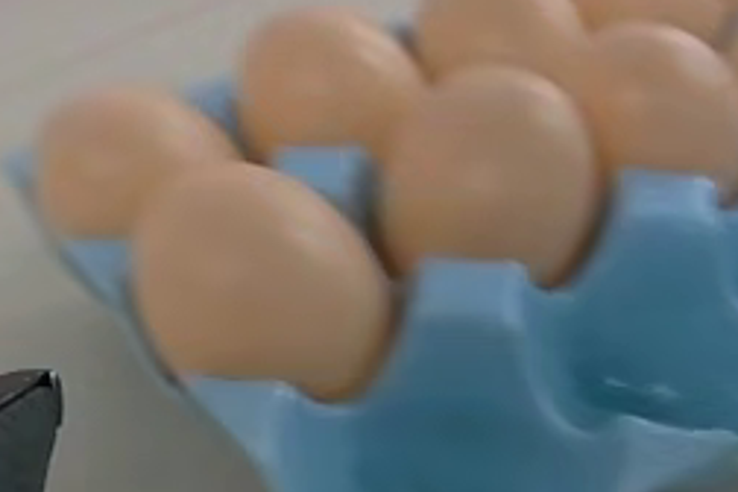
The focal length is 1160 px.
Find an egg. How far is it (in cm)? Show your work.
Pixel: (259, 282)
Opposite edges: (132, 253), (391, 302)
Size in the image = sqrt((391 - 132)**2 + (302 - 253)**2) = 264 px
Physical size ~ 4.3 cm
Distance from the camera = focal length * physical size / size in the image = 1160 * 4.3 / 264 = 18.9 cm
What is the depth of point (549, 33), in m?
0.239
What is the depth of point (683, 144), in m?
0.210
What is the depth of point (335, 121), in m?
0.214
